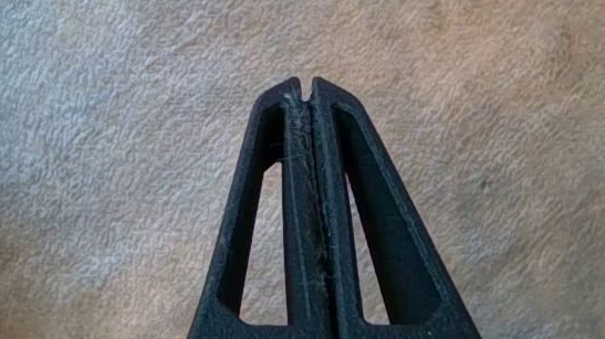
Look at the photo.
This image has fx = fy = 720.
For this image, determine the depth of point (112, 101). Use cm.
About 59.0 cm.
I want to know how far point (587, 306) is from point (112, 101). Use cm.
About 44.3 cm.
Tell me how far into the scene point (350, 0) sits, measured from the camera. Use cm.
About 59.9 cm.
